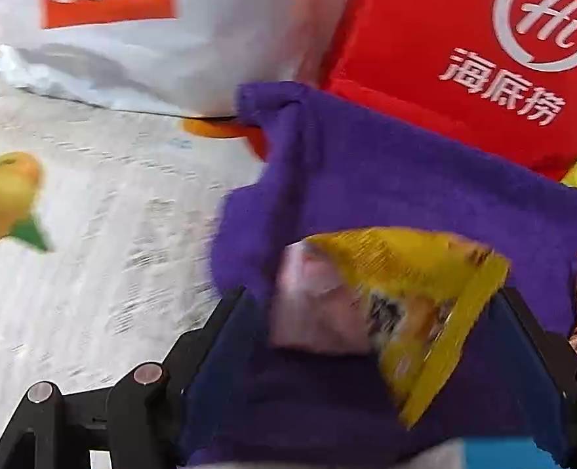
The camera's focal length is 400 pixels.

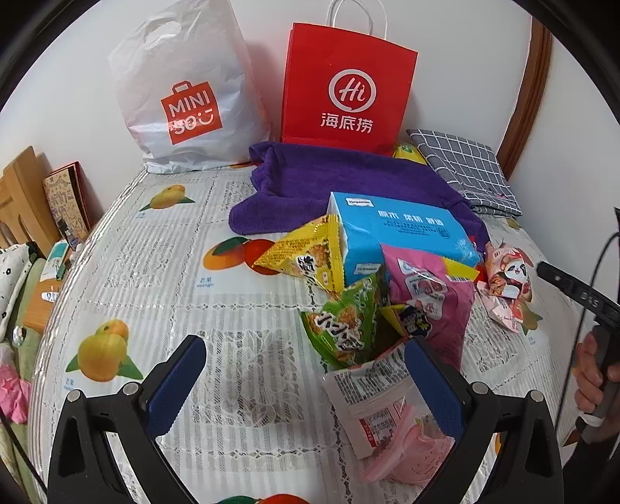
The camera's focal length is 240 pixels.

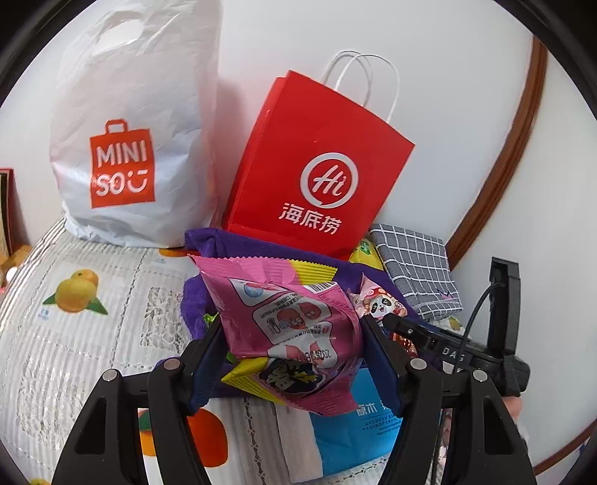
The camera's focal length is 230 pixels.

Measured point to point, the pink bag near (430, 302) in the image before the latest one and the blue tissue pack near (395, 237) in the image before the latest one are 7.1 cm apart.
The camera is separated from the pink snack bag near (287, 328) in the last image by 9.2 cm.
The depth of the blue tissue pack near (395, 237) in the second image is 19.3 cm.
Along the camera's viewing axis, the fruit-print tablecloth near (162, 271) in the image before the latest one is 21.0 cm out.
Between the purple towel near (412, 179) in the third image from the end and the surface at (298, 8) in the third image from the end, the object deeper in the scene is the purple towel near (412, 179) in the third image from the end.
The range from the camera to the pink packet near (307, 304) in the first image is 16.1 cm.
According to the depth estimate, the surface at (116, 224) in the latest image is 21.7 cm from the camera.
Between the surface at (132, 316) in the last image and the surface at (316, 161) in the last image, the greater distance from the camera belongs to the surface at (316, 161) in the last image.
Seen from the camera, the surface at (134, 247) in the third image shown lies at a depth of 25.6 cm.
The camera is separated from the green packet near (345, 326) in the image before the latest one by 16.7 cm.
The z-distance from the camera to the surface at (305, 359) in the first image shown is 16.6 cm.
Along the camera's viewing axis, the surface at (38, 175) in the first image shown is 19.7 cm out.
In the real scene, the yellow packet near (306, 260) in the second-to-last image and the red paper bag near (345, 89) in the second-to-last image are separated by 32.9 cm, point to point.
